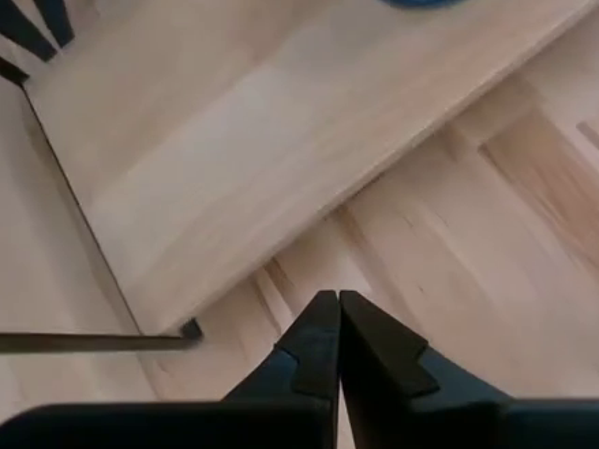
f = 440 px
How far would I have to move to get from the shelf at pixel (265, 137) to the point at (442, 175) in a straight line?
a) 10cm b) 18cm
a)
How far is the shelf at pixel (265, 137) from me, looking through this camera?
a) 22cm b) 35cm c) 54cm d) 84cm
a)
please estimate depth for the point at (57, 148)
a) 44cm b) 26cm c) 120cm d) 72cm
b)
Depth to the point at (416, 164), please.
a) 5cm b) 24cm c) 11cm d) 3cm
b)
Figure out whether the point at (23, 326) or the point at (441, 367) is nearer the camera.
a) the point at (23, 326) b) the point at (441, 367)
b)
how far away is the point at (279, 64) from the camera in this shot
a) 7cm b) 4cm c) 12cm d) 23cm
d)
